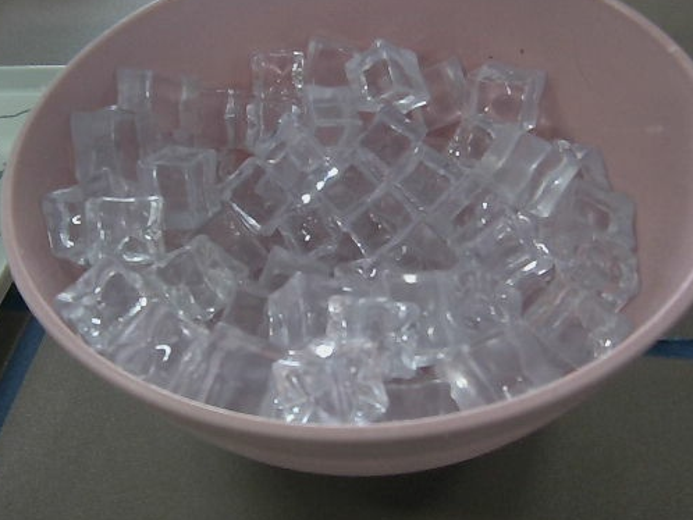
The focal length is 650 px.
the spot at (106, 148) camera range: 8.3 in
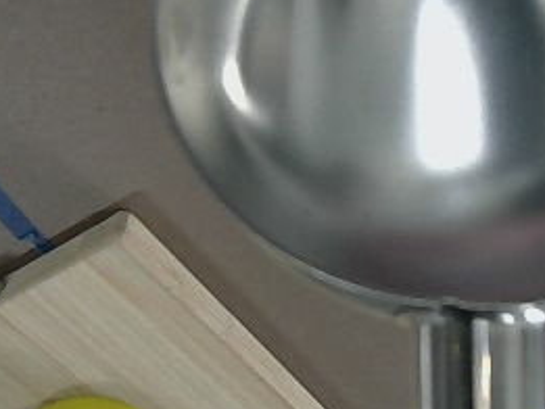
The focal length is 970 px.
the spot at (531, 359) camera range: 4.3 in
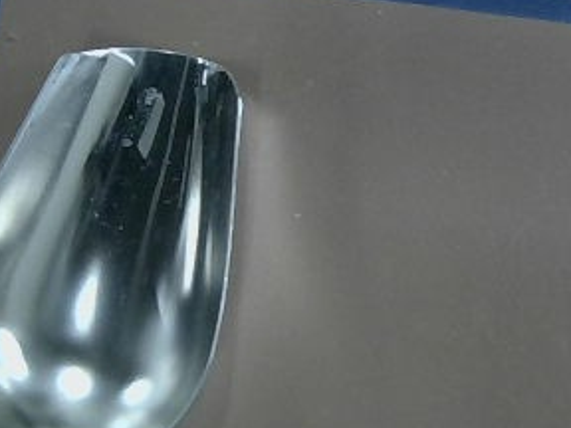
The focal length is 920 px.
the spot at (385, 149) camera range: 12.8 in
